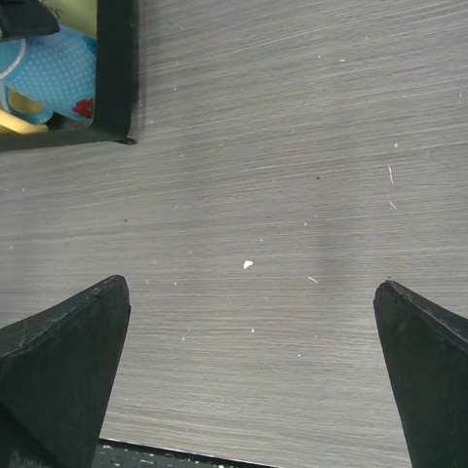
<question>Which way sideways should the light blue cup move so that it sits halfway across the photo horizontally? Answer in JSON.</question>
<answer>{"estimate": "right"}</answer>
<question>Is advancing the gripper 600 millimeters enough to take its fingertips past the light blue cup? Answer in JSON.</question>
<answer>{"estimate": true}</answer>
